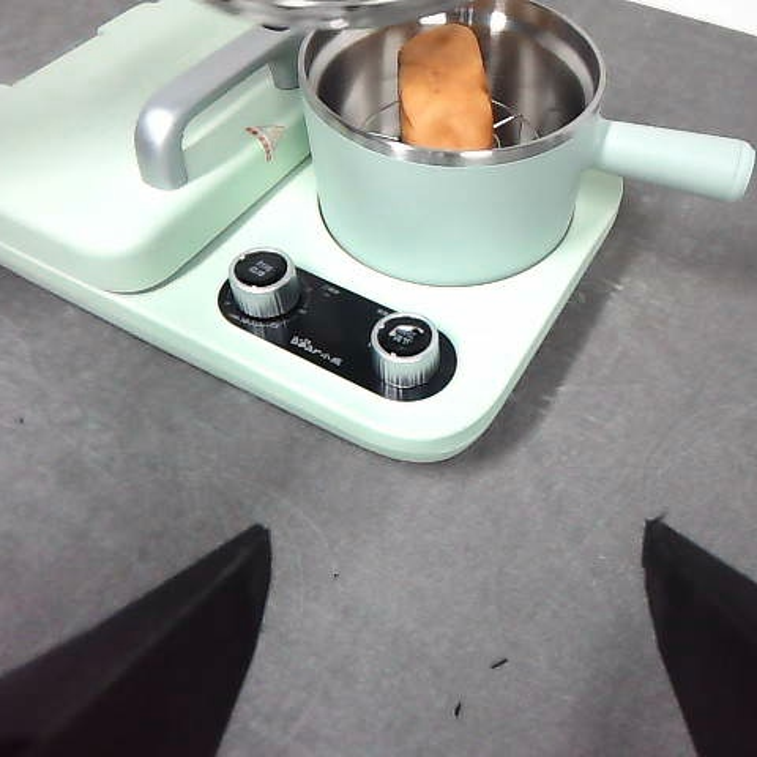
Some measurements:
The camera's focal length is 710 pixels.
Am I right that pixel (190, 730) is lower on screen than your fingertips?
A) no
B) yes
B
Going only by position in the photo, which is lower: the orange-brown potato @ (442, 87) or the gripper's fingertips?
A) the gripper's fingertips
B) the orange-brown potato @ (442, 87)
A
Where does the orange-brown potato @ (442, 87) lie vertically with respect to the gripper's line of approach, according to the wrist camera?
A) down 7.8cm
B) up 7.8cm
B
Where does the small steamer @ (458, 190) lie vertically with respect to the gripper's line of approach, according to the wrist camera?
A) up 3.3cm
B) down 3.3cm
A
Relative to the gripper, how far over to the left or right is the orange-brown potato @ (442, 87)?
left 0.6cm
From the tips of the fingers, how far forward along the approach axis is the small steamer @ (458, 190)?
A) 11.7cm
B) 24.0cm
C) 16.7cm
B
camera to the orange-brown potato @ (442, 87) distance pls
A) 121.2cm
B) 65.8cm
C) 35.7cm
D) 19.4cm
C
